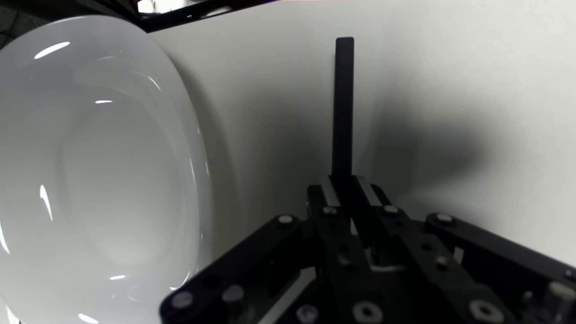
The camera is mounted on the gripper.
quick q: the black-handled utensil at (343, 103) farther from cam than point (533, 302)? yes
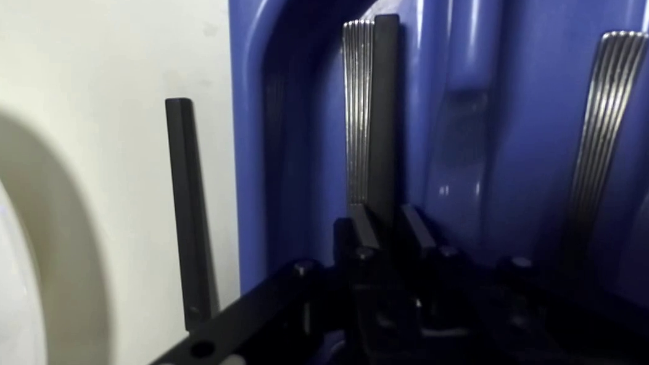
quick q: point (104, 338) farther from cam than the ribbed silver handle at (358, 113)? yes
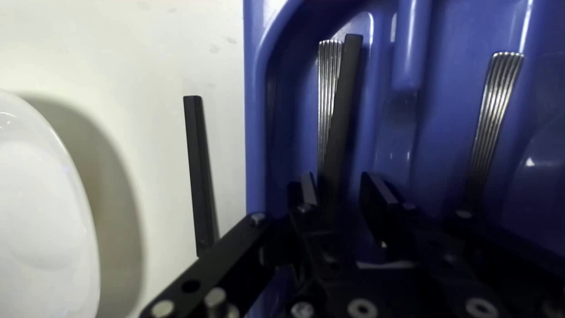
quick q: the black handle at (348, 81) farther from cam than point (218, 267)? yes
